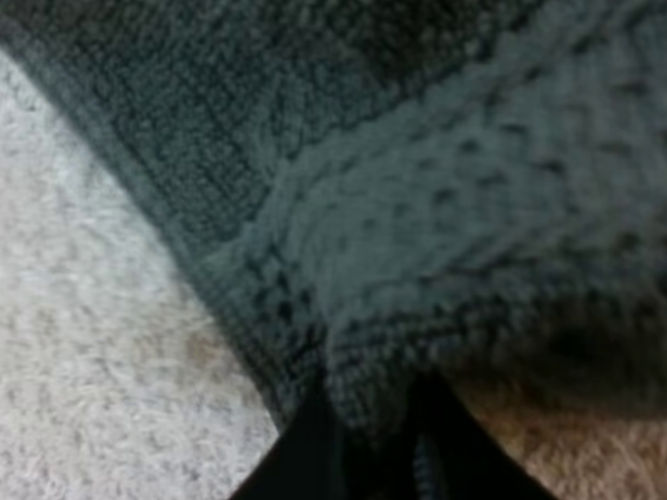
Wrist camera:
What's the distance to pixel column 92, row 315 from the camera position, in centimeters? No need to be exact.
15
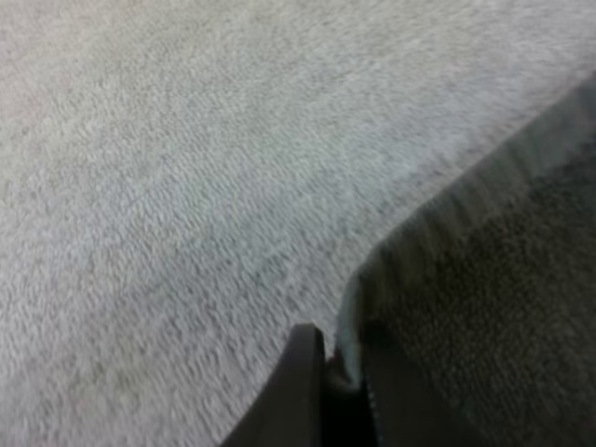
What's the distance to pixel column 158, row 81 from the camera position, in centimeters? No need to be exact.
23
